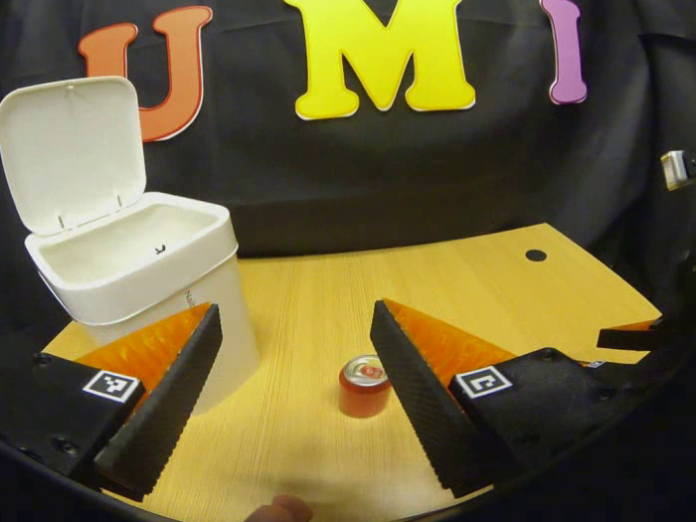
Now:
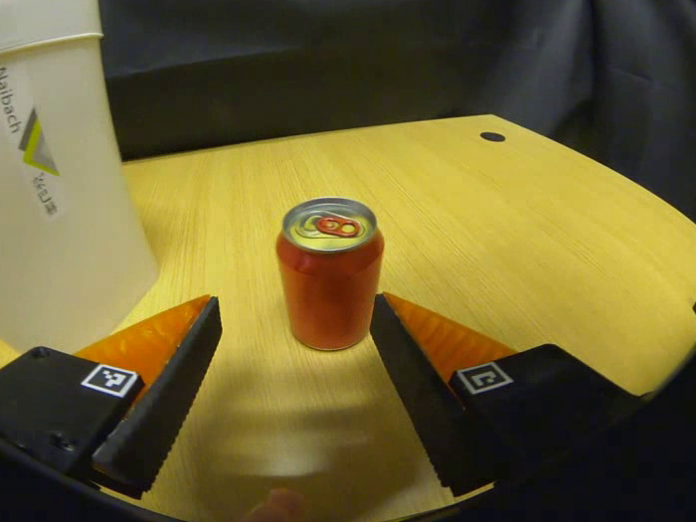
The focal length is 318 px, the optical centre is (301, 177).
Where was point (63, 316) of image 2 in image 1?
[202, 397]
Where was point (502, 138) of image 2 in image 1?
[543, 257]
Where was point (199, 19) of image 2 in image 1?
[295, 161]
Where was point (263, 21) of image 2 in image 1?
[349, 165]
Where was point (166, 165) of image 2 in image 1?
[262, 267]
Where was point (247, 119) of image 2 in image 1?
[331, 237]
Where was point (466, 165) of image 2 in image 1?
[498, 289]
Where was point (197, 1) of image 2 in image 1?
[293, 146]
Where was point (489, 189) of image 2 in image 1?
[512, 316]
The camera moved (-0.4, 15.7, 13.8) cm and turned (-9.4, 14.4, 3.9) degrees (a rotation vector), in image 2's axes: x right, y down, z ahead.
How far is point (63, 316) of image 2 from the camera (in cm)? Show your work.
Match in image 1: (202, 397)
Lens distortion: too large to triangulate
Estimated depth ≈ 16.2 cm
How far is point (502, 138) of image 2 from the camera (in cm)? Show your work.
Match in image 1: (543, 257)
Lens distortion: too large to triangulate
Estimated depth ≈ 56.3 cm
